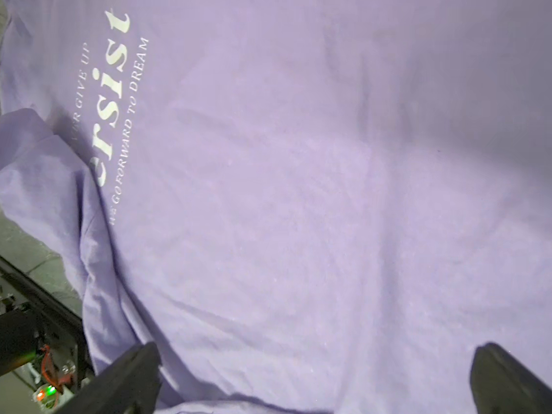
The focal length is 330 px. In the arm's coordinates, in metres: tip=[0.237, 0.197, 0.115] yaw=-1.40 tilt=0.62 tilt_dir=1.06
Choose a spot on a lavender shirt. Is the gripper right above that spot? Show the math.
Lavender shirt: pixel (388, 124)
Going straight down, the gripper lands at: (406, 254)
Error right in the picture ≈ -0.012 m
Error up in the picture ≈ 0.068 m
Picture right, in the arm's axes = (cos(yaw), sin(yaw)) = (cos(-1.40), sin(-1.40)) = (0.170, -0.985)
Picture up, in the arm's axes = (-sin(yaw), cos(yaw)) = (0.985, 0.170)
Move = error right · picture right + error up · picture up = -0.012 · (0.170, -0.985) + 0.068 · (0.985, 0.170) = (0.065, 0.023) m
Goal = tip + move = (0.237, 0.197) + (0.065, 0.023) = (0.302, 0.220) m
Length of the move = √(0.065² + 0.023²) = 0.069 m
Lined up (within 0.02 m)? 0.069 ≥ 0.02, so no
